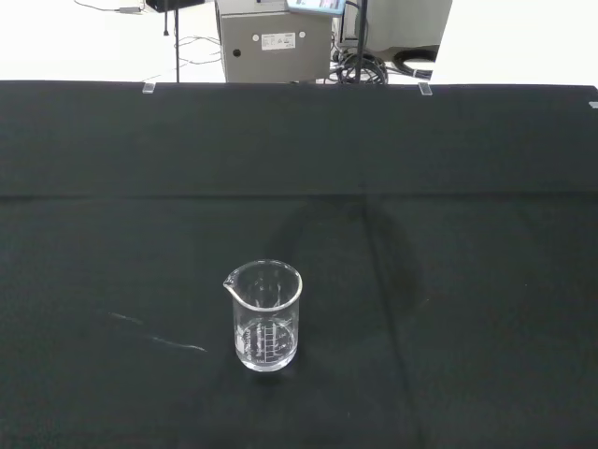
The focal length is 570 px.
More than 140 cm between the camera and the spot at column 83, row 313?
Answer:
nope
More than 59 cm between the camera and the spot at column 549, row 45?
Answer:
yep
More than 200 cm between the camera and the spot at column 508, row 19?
Answer:
nope
More than 110 cm between the camera and the spot at column 311, row 426?
Answer:
nope
More than 30 cm between the camera and the spot at column 499, row 412?
Answer:
yep
